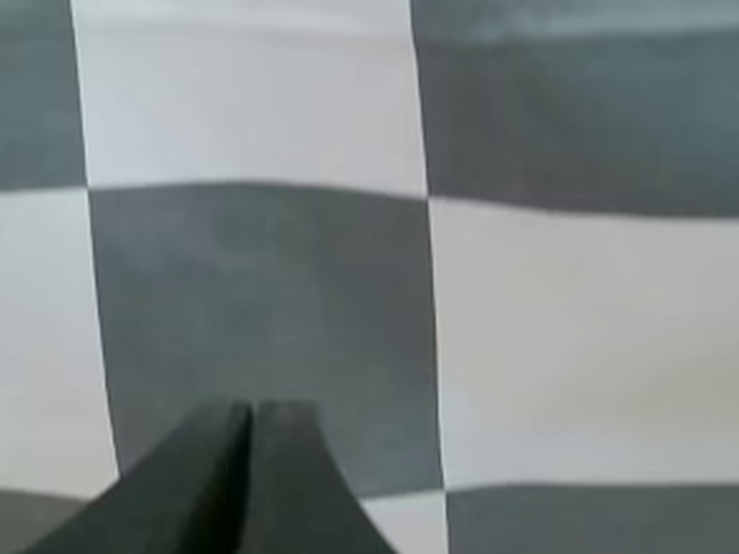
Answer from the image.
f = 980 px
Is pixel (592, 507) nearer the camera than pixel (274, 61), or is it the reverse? pixel (274, 61)
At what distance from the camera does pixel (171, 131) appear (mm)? 425 millimetres
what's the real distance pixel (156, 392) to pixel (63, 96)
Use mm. 145 millimetres
